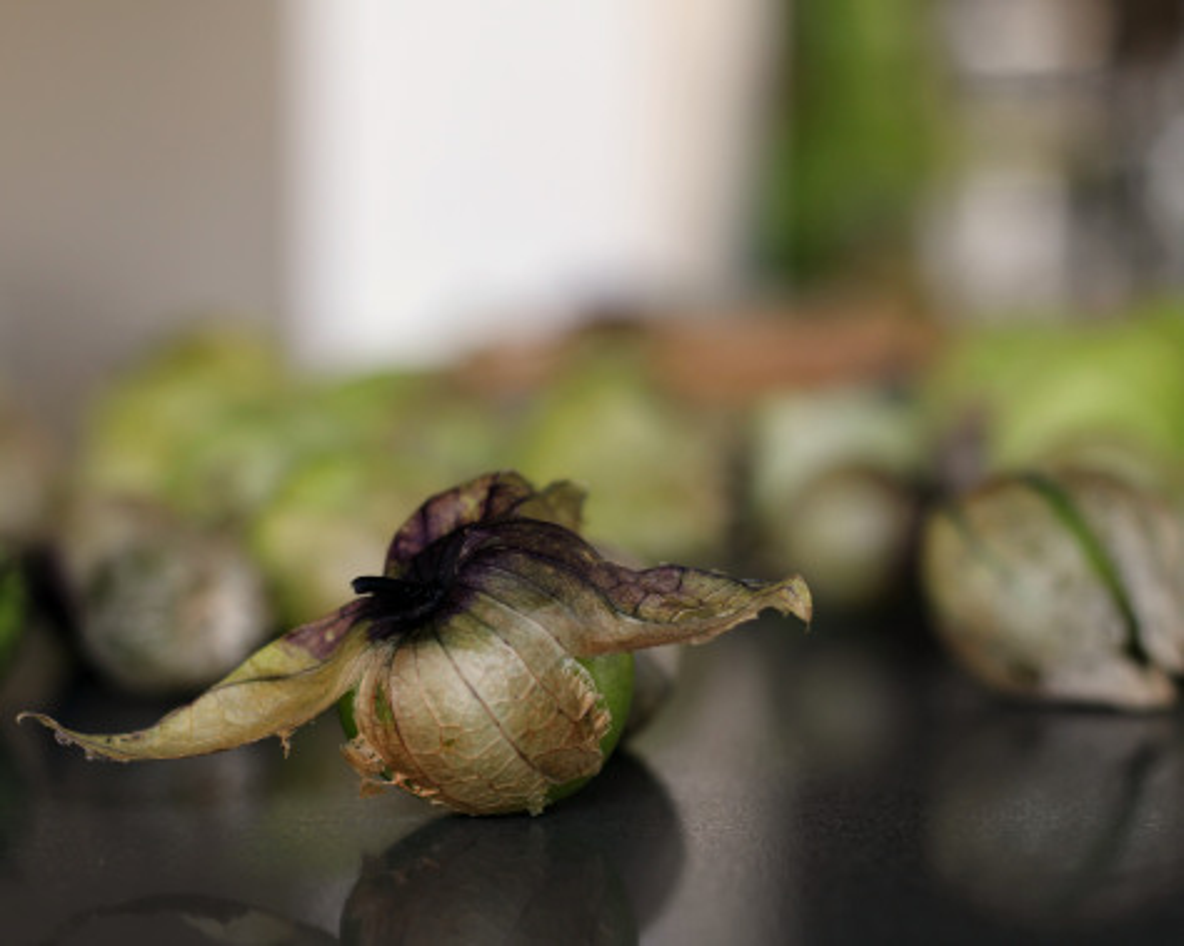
From the viewpoint of this photo, the blurred green vegetable at (x=633, y=458) is 50.1 cm away.
The z-distance from the camera to the dark stem is 28.3 cm.
Of the dried papery husk at (x=470, y=655) and pixel (x=573, y=450), the one nearer the lens is the dried papery husk at (x=470, y=655).
The range from the camera to pixel (x=1115, y=727) is 33.9 cm.
Measured in 3D, the distance from pixel (x=573, y=450) to the blurred green vegetable at (x=633, y=458) is 1.3 cm.
The distance from the camera to pixel (x=126, y=555) is 35.1 cm.
The distance between the lens and pixel (x=408, y=747) is 27.7 cm.
Taking depth into account, pixel (x=1115, y=727) and the dark stem at (x=398, y=602) are 11.9 cm apart.
